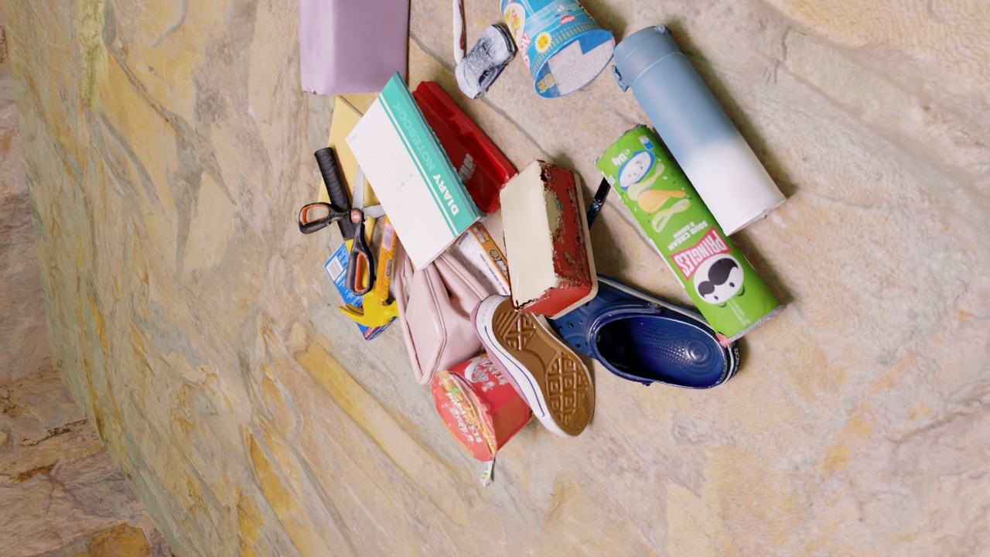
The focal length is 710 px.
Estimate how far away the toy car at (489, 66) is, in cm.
87.9
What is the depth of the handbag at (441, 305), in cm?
103.1
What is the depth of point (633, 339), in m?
0.761
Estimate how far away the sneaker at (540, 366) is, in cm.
89.0
